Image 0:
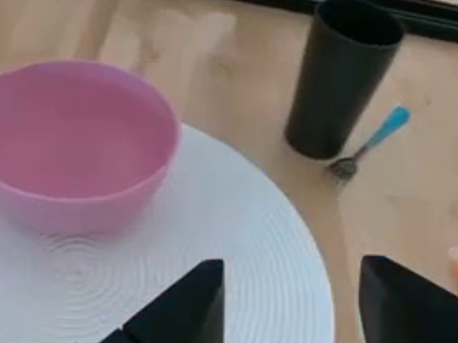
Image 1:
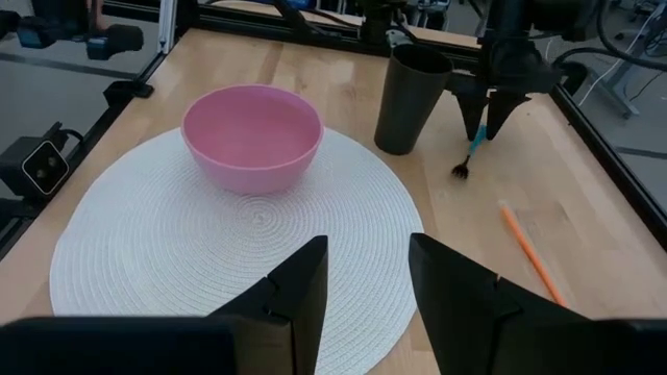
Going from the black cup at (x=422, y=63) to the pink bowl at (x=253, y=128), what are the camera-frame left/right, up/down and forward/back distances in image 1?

left by 0.216 m, down by 0.087 m and back by 0.009 m

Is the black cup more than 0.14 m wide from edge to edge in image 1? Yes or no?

no

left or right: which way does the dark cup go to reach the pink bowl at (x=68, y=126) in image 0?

left

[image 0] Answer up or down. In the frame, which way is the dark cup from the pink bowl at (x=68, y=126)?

up

